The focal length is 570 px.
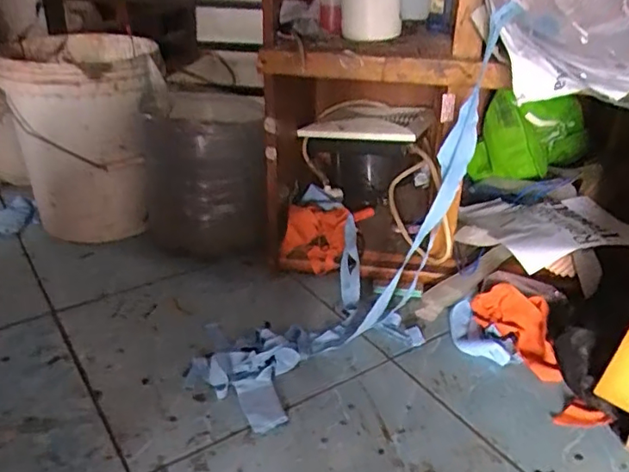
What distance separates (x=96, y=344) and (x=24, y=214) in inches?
19.01

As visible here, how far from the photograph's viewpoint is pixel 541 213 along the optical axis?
3.298ft

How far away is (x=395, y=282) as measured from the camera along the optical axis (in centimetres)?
91.1

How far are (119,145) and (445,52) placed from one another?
1.989 feet

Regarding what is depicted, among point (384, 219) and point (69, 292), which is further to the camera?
point (384, 219)

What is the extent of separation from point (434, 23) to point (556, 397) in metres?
0.660

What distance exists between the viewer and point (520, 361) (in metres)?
0.872

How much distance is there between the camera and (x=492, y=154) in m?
1.191

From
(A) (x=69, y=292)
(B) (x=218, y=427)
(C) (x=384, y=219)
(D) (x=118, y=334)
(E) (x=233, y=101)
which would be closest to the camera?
(B) (x=218, y=427)

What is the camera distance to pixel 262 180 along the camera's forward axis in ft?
3.310

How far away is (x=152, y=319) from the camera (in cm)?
96.3

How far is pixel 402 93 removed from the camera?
51.80 inches

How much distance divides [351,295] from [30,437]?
529mm

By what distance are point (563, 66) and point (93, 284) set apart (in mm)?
828

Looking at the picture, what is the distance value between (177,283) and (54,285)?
217 millimetres

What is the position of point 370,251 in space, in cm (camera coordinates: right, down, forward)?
(10.5, 3.0, 106.3)

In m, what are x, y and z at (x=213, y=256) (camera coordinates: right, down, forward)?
(-0.188, 0.038, 1.062)

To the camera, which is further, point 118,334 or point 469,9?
point 118,334

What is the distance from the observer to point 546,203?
3.417 ft

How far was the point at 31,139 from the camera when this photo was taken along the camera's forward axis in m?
1.048

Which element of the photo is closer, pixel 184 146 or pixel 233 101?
pixel 184 146

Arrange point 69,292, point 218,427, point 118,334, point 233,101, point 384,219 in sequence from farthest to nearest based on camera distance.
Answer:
1. point 233,101
2. point 384,219
3. point 69,292
4. point 118,334
5. point 218,427

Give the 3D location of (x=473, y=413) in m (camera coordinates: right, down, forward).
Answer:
(0.221, 0.247, 0.797)
